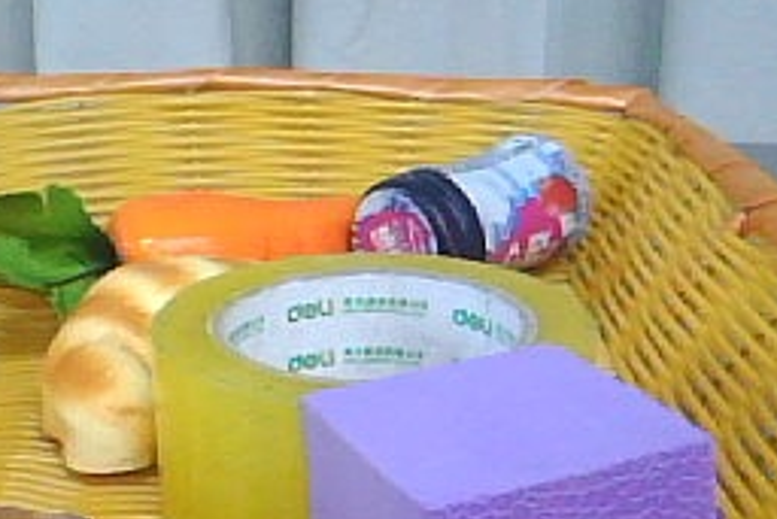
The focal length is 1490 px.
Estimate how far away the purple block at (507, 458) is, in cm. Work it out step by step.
Real size ≈ 7.7 cm
Edges: (310, 456), (713, 462)
Size in the image = √((713 - 310)² + (462 - 456)²) = 403 px
Distance from the camera = focal length × real size / size in the image = 1490 × 7.7 / 403 = 28.5 cm
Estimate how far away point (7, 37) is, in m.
0.756
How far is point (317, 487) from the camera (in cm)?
30.4
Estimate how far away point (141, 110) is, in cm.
57.6
